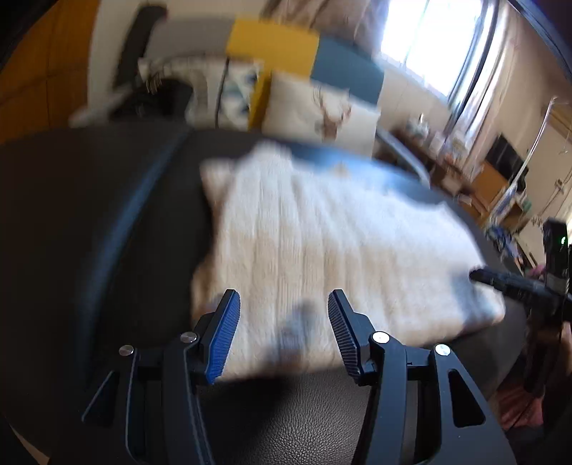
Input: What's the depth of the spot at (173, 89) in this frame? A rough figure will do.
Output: 532 millimetres
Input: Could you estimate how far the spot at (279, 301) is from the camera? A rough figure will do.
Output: 131 millimetres
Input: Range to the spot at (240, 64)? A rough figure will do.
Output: 619 millimetres
